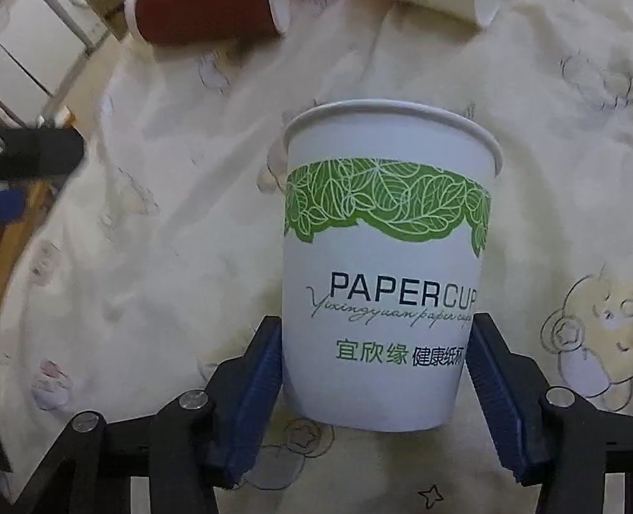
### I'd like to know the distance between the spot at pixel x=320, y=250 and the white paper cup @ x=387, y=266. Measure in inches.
0.7 in

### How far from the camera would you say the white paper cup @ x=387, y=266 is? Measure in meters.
0.091 m

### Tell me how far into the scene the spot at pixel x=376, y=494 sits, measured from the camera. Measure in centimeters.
12.5 cm

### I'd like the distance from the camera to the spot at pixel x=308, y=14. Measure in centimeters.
28.5 cm

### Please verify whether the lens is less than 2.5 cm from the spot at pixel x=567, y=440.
nope

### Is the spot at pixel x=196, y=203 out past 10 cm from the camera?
yep

